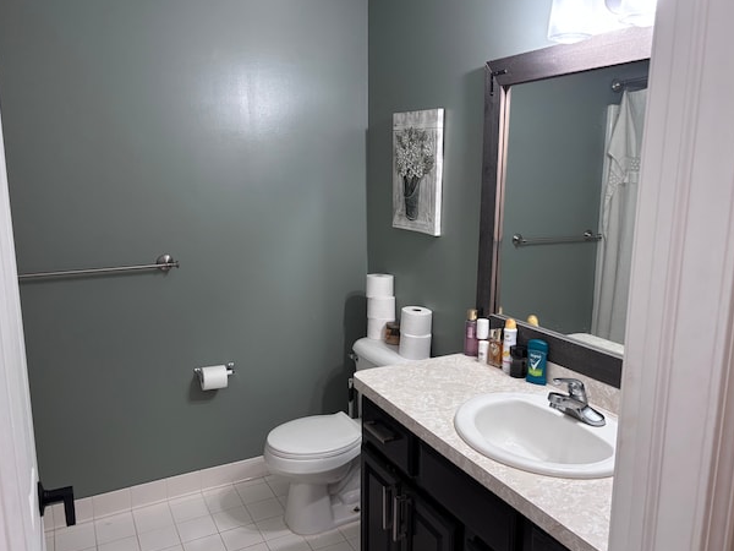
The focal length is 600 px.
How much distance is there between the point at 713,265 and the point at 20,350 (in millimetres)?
1128

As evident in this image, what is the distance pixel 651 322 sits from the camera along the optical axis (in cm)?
67

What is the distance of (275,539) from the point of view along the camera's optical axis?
2459 mm

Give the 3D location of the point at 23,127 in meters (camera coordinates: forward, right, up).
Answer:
(2.25, -1.28, 0.55)

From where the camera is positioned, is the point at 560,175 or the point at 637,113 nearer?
the point at 637,113

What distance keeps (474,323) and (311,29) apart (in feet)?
4.98

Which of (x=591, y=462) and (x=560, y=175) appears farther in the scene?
(x=560, y=175)

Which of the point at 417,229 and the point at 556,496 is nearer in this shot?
the point at 556,496

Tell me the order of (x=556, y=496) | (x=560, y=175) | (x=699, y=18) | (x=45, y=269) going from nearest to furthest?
(x=699, y=18) < (x=556, y=496) < (x=560, y=175) < (x=45, y=269)

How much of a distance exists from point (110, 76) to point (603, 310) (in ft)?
6.60

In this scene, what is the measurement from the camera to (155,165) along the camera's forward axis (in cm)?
249

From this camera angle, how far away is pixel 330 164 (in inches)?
111

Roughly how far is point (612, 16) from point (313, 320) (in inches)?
73.5

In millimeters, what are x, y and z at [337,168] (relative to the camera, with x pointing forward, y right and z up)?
(2843, -142, 509)

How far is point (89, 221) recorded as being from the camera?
2403mm

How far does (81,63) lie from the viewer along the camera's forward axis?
7.57ft

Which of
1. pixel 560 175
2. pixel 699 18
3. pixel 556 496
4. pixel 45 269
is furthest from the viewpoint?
pixel 45 269

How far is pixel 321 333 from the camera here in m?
2.96

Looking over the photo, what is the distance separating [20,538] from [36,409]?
6.52 ft

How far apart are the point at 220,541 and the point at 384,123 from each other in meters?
1.93

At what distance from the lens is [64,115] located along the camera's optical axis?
231 centimetres

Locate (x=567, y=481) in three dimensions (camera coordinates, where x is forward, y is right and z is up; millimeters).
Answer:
(1304, 441, -454)

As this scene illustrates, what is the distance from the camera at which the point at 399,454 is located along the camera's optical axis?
5.72 feet
